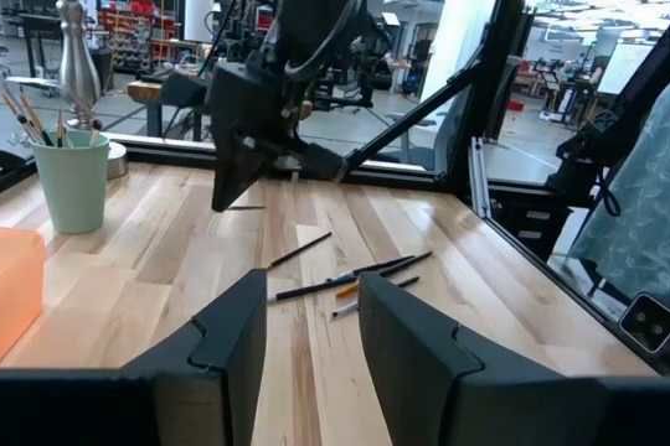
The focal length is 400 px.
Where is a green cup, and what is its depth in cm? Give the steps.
Pixel: (72, 166)
Edge pixels: (44, 190), (105, 174)
Span in the image = sqrt((105 - 44)**2 + (190 - 174)**2) = 63 px
Physical span ~ 6.7 cm
Distance = focal length * physical span / span in the image = 400 * 6.7 / 63 = 42.5 cm
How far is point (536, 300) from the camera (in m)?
0.46
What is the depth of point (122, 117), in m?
3.67
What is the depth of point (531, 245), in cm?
82.6
